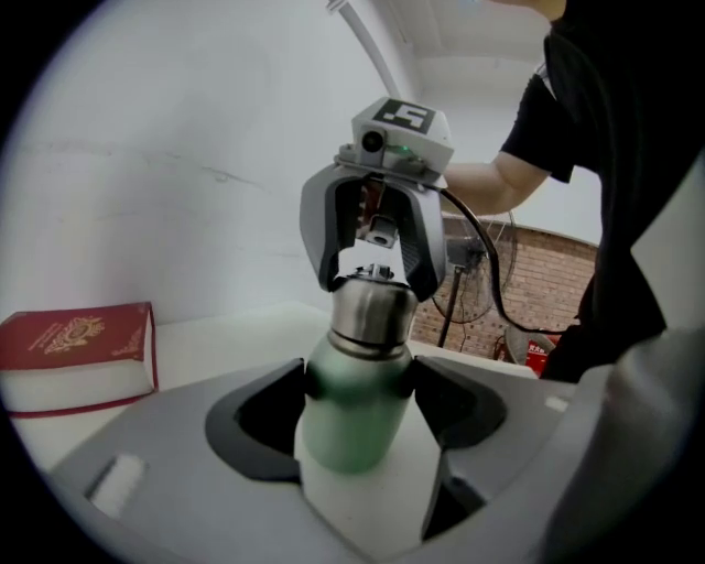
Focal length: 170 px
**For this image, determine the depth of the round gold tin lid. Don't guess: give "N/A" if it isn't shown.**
N/A

**Point to a steel lid, then give the depth in inches. Don't guess: give "N/A" if it isn't shown.**
(372, 311), 3.4 in

**Quick sanity check: the green bottle more than 2 in out from the camera? Don't guess: give "N/A" if it isn't shown.**
Yes

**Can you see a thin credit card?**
No

